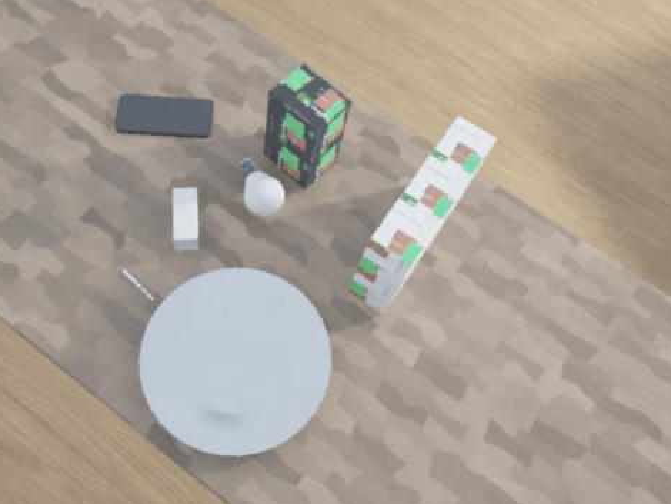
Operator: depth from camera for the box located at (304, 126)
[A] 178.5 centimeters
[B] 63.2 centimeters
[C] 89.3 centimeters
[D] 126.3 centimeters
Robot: [C] 89.3 centimeters
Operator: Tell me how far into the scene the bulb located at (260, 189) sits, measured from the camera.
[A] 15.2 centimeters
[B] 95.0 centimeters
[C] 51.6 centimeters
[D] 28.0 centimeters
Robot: [B] 95.0 centimeters
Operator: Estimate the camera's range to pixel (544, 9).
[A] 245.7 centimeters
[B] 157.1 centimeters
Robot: [A] 245.7 centimeters
